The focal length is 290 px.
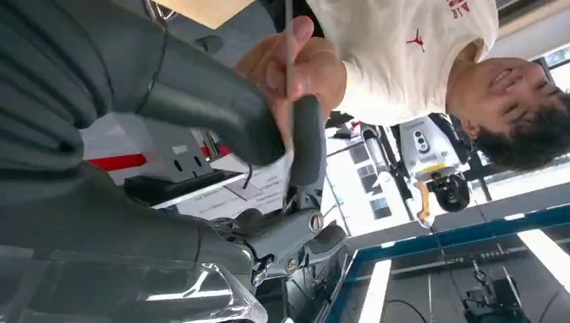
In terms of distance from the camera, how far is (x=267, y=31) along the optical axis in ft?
7.66

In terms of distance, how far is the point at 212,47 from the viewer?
2268 millimetres

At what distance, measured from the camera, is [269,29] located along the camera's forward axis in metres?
2.33

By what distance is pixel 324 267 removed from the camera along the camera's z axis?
11.331 feet
